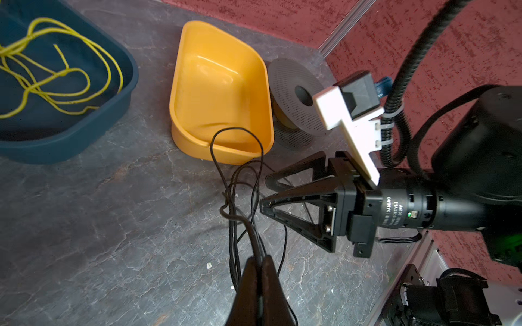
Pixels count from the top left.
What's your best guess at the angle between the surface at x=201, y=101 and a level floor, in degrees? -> 1
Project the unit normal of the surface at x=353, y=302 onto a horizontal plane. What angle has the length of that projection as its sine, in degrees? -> 0
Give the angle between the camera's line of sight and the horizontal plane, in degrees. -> 50
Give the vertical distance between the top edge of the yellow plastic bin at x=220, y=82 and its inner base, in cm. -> 6.4
